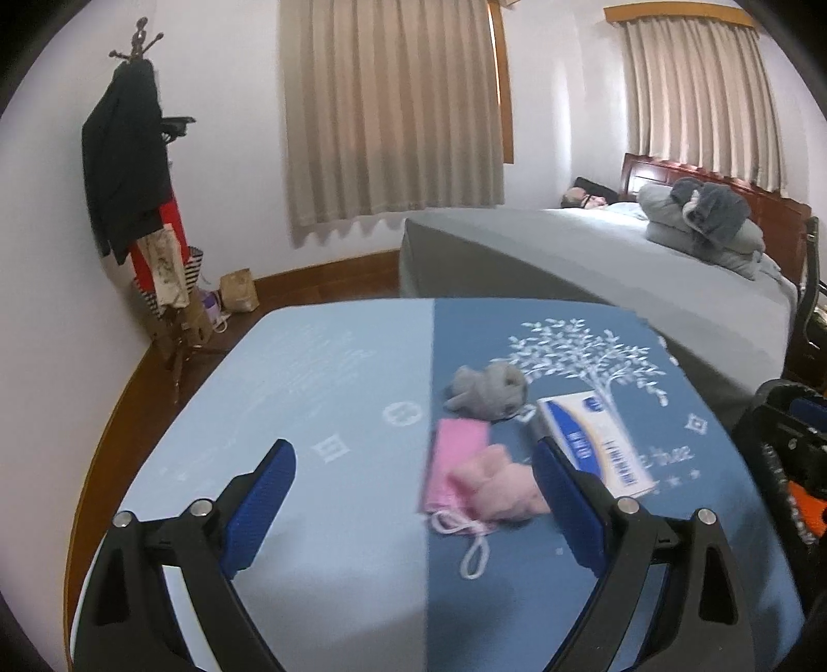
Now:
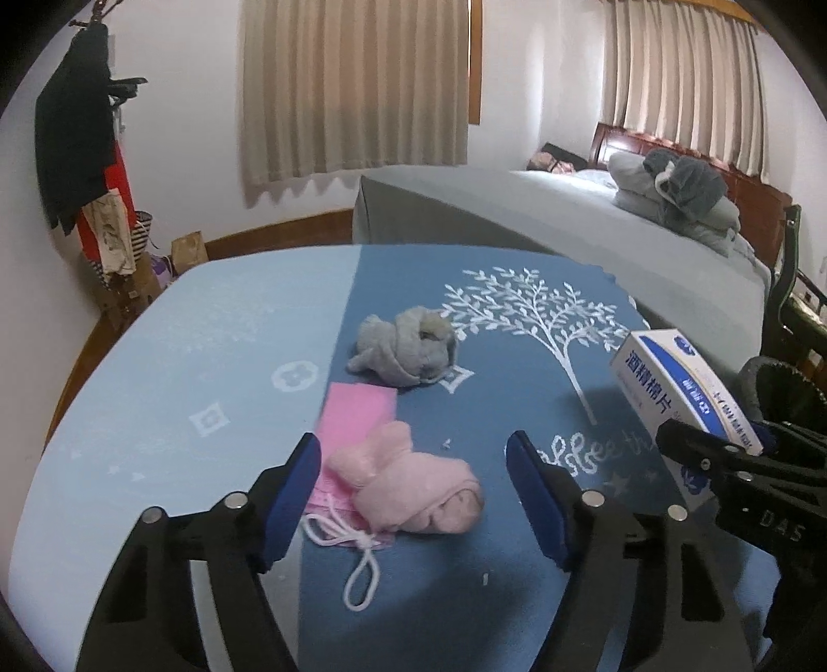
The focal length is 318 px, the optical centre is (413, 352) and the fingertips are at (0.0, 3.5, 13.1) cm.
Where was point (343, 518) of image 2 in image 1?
[463, 512]
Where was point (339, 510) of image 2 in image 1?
[460, 507]
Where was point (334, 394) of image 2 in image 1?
[443, 426]
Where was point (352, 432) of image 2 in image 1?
[463, 453]
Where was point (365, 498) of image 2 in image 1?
[479, 497]
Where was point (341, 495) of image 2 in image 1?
[462, 496]
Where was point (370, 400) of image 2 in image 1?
[472, 430]
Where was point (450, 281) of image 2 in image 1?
[513, 333]
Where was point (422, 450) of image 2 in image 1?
[516, 462]
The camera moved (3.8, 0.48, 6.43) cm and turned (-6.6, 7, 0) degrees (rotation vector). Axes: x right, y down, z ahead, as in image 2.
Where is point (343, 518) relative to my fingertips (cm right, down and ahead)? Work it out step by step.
In image 1: (463, 512)
Lens distortion: too large to triangulate
Depth by eye ~ 12.2 cm
Right of the camera ~ -3.0 cm
Down from the camera ~ 7.2 cm
From the fingertips = (right, down, depth) - fingertips = (-3.0, 7.2, 12.2) - (0.0, 3.5, 13.1) = (-3.0, 3.7, -0.9) cm
Would closing now pinch that exact spot? no
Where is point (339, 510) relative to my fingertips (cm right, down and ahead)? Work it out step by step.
In image 1: (460, 507)
Lens distortion: too large to triangulate
Depth by eye ~ 12.3 cm
Right of the camera ~ -3.2 cm
Down from the camera ~ 6.9 cm
From the fingertips = (right, down, depth) - fingertips = (-3.2, 6.9, 12.3) - (0.0, 3.5, 13.1) = (-3.2, 3.4, -0.8) cm
Would closing now pinch that exact spot? no
